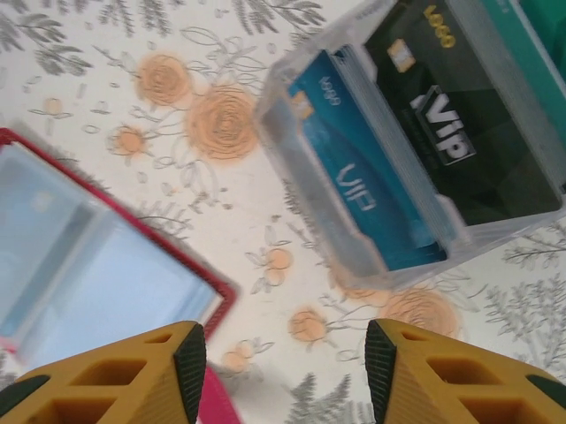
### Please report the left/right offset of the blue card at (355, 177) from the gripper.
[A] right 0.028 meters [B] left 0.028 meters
[A] right 0.028 meters

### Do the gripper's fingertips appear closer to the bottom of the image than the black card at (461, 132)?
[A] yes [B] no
[A] yes

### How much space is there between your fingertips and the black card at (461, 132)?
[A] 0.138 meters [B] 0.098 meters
[B] 0.098 meters

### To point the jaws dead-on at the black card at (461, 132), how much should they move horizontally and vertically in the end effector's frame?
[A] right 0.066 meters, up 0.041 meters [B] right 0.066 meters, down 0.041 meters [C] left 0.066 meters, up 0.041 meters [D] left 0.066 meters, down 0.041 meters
[A] right 0.066 meters, up 0.041 meters

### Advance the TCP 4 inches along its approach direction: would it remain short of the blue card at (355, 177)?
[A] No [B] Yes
[A] No

